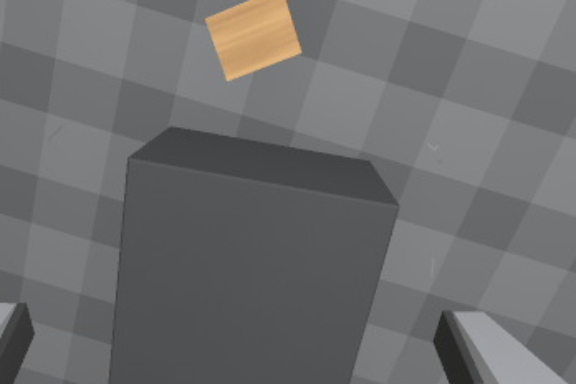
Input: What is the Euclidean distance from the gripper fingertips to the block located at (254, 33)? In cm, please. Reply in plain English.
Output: 13.3 centimeters, roughly.
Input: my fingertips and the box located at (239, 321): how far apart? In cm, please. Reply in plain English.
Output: Around 7.0 centimeters, I'd say.
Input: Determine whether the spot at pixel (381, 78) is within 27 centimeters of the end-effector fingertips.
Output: yep
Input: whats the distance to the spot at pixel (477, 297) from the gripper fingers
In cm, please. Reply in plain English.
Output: The gap is 17.6 centimeters.
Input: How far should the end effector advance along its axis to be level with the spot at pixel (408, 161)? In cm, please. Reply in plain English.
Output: Around 12.6 centimeters forward.
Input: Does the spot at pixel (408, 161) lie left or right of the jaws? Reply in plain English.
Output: Right for the spot at pixel (408, 161).
